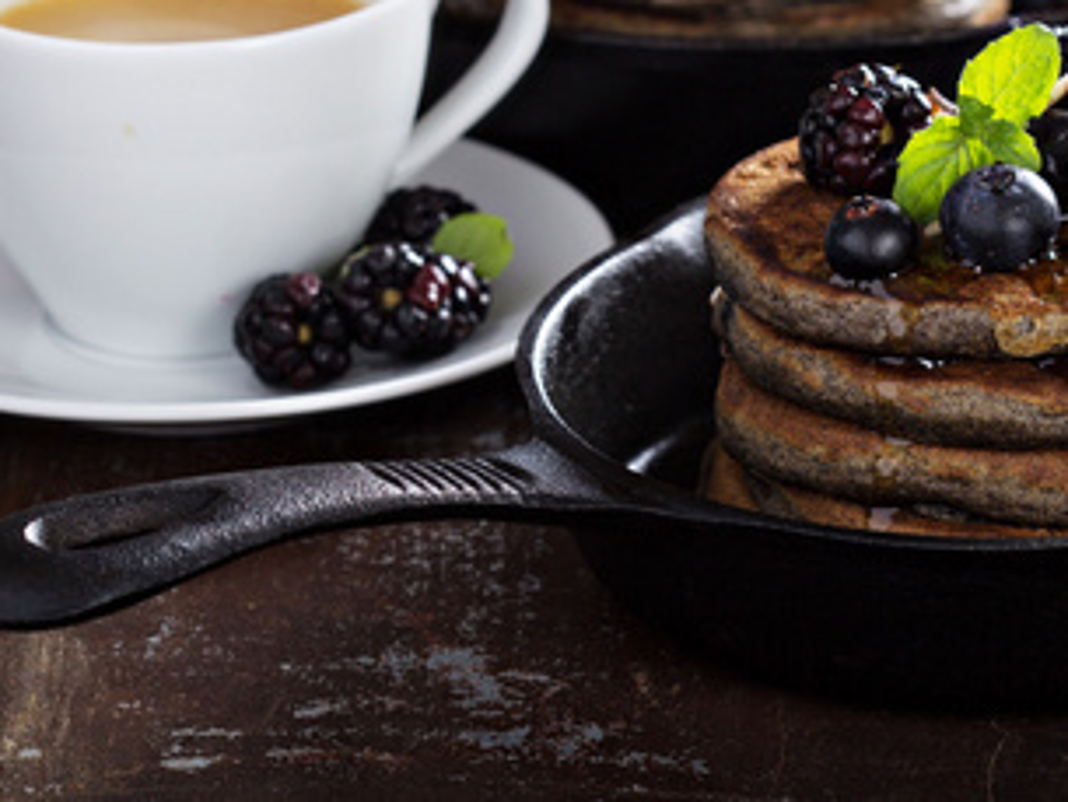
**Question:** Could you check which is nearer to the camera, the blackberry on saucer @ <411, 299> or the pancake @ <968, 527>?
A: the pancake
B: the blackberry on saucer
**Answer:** A: the pancake

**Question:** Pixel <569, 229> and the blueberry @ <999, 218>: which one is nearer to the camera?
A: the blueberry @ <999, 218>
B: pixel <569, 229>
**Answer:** A: the blueberry @ <999, 218>

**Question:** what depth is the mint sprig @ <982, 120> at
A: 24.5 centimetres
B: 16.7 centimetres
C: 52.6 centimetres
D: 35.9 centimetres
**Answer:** C: 52.6 centimetres

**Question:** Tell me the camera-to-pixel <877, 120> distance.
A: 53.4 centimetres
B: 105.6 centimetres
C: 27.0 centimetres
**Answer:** A: 53.4 centimetres

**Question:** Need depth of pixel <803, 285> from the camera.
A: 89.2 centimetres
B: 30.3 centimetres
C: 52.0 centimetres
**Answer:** C: 52.0 centimetres

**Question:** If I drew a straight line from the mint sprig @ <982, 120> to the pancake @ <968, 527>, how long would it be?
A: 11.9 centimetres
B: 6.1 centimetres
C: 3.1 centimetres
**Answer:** B: 6.1 centimetres

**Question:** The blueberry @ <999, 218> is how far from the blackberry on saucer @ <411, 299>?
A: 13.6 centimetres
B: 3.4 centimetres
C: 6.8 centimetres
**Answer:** A: 13.6 centimetres

